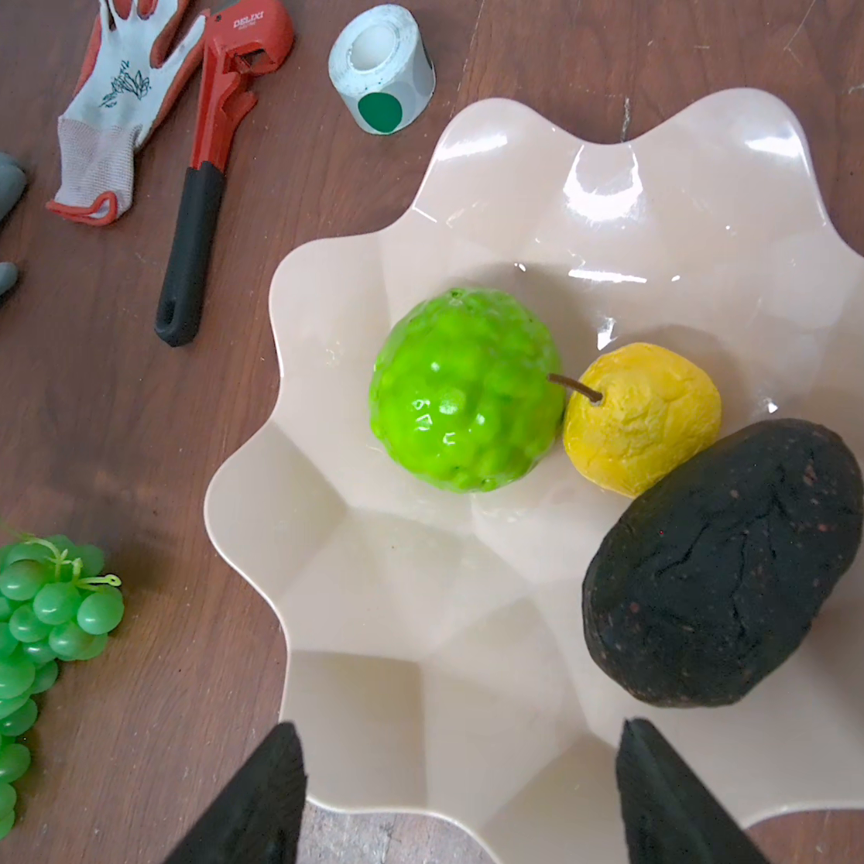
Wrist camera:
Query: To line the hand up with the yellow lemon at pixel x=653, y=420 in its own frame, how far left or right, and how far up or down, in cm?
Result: Move the gripper 6 cm to the right and 2 cm up.
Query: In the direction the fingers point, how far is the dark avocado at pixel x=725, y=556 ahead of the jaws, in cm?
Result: About 5 cm along the axis.
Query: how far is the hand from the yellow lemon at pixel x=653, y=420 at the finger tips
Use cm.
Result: It's 11 cm.
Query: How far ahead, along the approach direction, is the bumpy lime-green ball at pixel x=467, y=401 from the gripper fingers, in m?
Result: Roughly 0.10 m ahead of the tips.
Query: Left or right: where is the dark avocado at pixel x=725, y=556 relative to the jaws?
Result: Right, no doubt.
